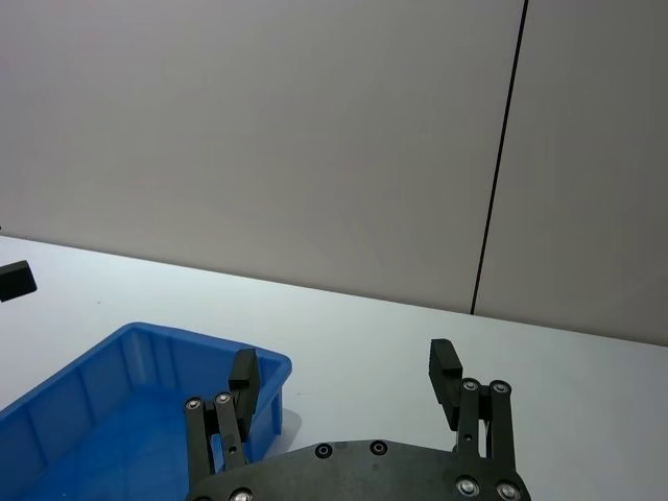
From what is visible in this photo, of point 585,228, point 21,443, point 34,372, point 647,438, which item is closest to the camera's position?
point 21,443

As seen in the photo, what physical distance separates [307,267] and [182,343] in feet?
0.885

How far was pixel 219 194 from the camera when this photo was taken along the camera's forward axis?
0.621 meters

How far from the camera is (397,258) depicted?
0.578 metres

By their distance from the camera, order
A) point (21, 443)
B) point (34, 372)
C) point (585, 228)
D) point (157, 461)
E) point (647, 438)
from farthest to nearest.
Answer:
1. point (585, 228)
2. point (34, 372)
3. point (647, 438)
4. point (157, 461)
5. point (21, 443)

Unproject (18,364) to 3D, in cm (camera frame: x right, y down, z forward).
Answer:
(-34.1, 12.4, 44.3)

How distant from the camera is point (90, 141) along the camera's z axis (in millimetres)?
649

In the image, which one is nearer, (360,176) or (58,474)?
(58,474)

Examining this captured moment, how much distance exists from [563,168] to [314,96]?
31.3cm

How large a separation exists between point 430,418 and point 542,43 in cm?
40.7

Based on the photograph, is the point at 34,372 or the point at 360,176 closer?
the point at 34,372

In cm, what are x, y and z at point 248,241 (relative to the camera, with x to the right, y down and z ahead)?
(-12.9, -1.5, 63.8)

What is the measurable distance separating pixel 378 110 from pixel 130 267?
464 millimetres

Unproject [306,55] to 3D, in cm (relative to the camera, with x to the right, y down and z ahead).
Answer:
(-3.2, -24.5, 51.3)

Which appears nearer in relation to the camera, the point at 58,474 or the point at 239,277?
the point at 58,474

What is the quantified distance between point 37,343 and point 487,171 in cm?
57.5

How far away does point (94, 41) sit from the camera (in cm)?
58.5

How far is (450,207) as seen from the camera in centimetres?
53.0

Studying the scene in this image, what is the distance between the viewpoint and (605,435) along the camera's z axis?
374 millimetres

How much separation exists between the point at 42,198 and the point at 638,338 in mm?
952

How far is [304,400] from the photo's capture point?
0.410 metres

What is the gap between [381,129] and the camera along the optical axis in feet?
1.705

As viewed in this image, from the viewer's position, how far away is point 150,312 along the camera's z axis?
54.7 cm
